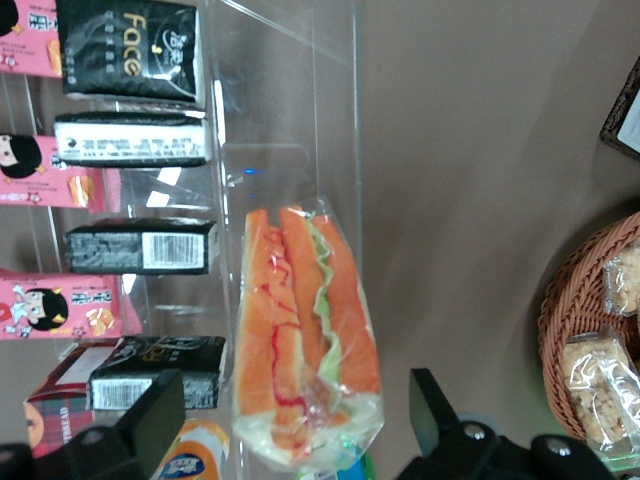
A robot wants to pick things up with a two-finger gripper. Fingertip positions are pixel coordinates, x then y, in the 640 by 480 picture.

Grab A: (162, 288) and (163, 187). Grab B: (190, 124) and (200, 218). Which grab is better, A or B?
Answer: A

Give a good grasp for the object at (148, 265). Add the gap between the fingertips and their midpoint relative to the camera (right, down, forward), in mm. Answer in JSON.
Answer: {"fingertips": [[153, 198], [159, 278]], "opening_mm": 50, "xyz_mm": [-103, -1, 236]}

